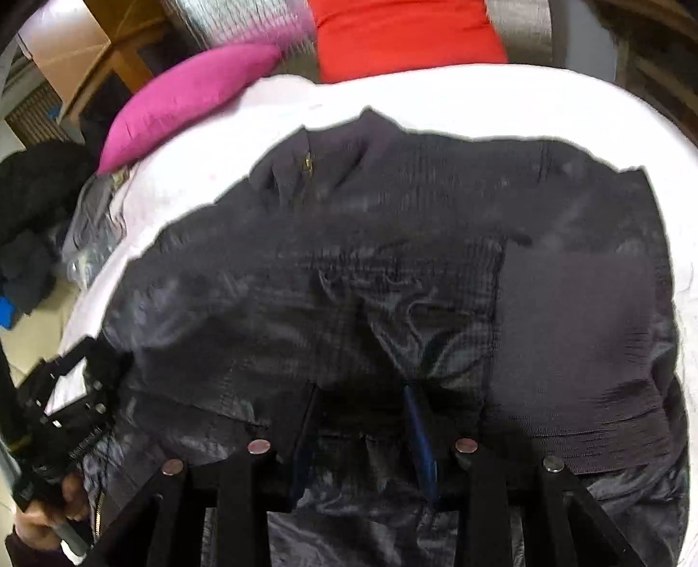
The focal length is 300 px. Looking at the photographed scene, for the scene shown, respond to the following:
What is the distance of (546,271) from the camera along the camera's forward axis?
0.348 feet

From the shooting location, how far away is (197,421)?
13.3 centimetres

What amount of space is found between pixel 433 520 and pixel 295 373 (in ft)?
0.275

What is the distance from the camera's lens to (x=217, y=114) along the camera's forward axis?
0.396 m

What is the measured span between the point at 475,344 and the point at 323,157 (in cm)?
19.1

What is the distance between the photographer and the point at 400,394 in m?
0.109

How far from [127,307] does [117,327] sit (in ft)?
0.070

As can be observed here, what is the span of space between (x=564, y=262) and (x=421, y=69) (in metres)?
0.428

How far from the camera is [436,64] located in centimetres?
38.9

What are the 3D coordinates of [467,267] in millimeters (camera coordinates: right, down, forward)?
(51, -8, 121)

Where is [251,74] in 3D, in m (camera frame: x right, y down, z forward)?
(-0.181, -0.391, 0.424)

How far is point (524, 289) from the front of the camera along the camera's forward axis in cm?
10.7

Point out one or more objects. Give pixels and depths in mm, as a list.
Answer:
- jacket (403, 261): 136 mm

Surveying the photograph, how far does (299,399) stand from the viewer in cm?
10.1

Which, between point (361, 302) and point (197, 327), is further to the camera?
point (197, 327)

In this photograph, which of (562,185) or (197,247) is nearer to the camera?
(562,185)

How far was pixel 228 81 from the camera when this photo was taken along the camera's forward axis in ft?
1.179

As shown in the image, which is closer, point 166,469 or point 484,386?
point 166,469
